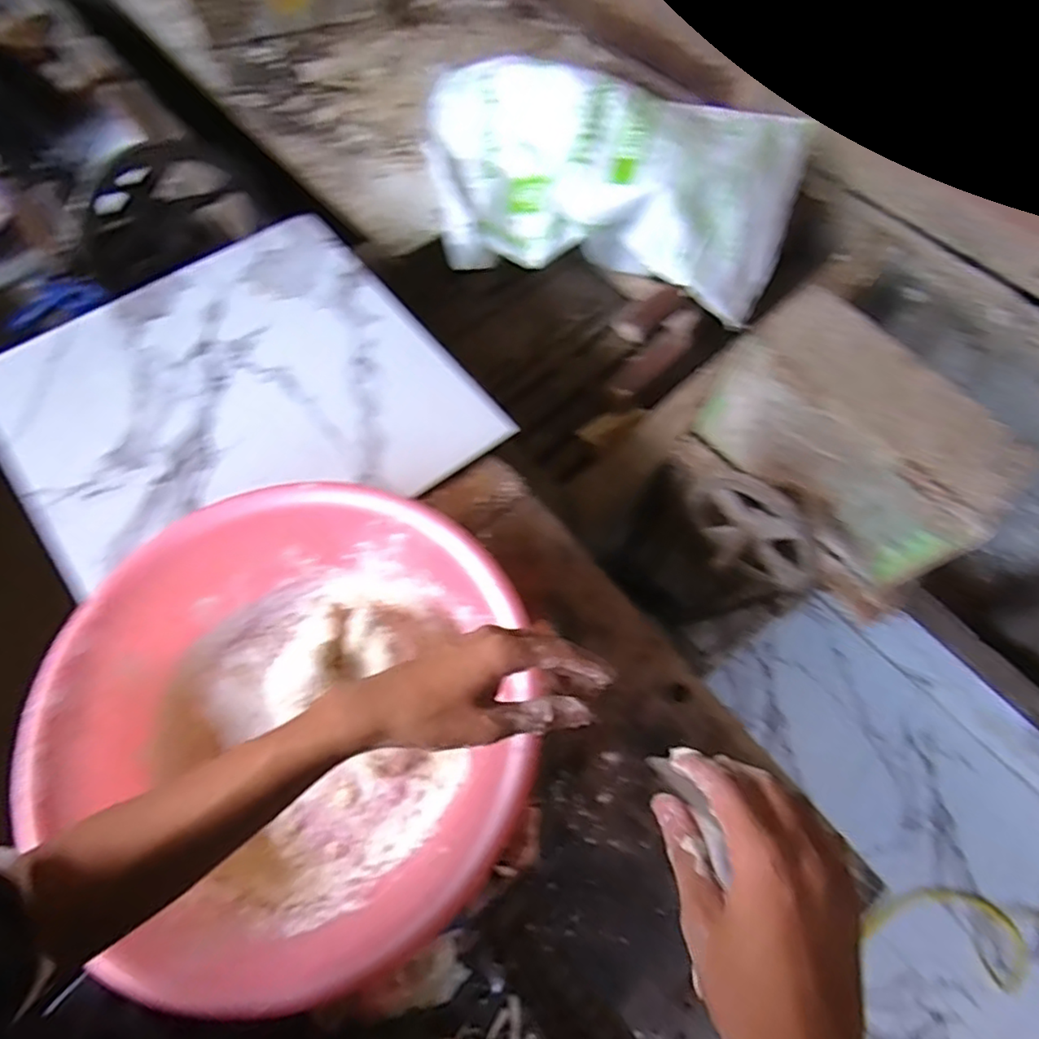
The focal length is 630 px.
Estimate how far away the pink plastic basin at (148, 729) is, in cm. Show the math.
Edge pixels: (275, 485), (275, 1018)
True size ≈ 49.4 cm
Size in pixels = 1018 - 485 = 533 px
Distance from the camera = focal length * true size / size in pixels = 630 * 49.4 / 533 = 58.4 cm
